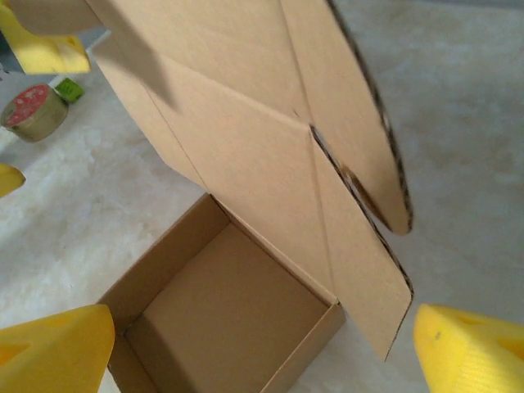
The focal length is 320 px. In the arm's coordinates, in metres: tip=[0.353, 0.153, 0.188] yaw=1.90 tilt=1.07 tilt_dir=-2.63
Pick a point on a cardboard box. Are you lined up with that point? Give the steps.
Cardboard box: pixel (250, 93)
Where the gripper would land, going straight down: (338, 375)
Offset right in the picture ≈ 0.005 m (measured in the arm's xy plane; from this camera angle, the point appears left of the landing spot)
Offset up in the picture ≈ 0.068 m
Picture right, in the arm's axes = (cos(yaw), sin(yaw)) = (cos(1.90), sin(1.90)) = (-0.323, 0.946)
Picture up, in the arm's axes = (-sin(yaw), cos(yaw)) = (-0.946, -0.323)
Move = offset right × picture right + offset up × picture up = 0.005 × (-0.323, 0.946) + 0.068 × (-0.946, -0.323) = (-0.066, -0.017) m
New position = tip + move = (0.353, 0.153) + (-0.066, -0.017) = (0.287, 0.136) m
Length of the move = √((-0.066)² + (-0.017)²) = 0.068 m
Lined up (within 0.02 m)? 0.068 ≥ 0.02, so no
